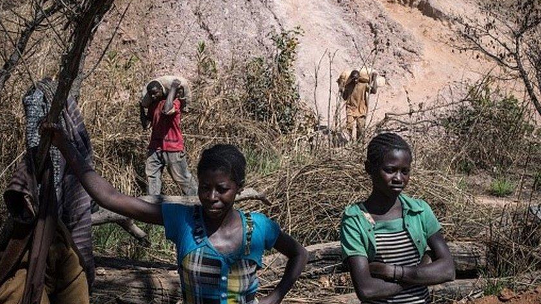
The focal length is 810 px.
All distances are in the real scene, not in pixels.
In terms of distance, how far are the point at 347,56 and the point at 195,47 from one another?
307 cm

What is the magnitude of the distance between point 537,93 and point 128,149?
323 inches

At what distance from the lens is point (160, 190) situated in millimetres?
7678

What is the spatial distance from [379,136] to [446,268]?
1.77 ft

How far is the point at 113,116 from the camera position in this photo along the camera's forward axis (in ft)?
28.9

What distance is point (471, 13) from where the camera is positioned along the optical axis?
18050 millimetres

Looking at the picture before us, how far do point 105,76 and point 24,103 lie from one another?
678 centimetres

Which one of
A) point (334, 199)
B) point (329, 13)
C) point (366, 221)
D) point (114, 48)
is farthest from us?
point (329, 13)

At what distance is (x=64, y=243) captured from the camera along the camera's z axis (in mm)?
2921

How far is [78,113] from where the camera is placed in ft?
11.3

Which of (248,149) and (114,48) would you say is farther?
(114,48)

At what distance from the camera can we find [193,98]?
10.1 meters

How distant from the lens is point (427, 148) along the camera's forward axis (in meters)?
8.32

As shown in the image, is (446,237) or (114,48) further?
(114,48)

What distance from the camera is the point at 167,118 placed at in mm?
7547

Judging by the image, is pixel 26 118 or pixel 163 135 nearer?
pixel 26 118

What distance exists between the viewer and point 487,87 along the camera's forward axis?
11.3 meters

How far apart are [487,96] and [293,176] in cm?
553

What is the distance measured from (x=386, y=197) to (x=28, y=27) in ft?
6.54

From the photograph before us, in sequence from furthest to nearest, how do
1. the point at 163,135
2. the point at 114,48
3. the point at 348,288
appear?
the point at 114,48 → the point at 163,135 → the point at 348,288

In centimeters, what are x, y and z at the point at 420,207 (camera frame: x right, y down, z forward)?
(54, 20, 292)

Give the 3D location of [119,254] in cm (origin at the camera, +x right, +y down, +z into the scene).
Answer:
(-105, 71, 564)

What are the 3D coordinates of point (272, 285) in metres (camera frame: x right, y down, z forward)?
(0.01, 0.81, 4.98)
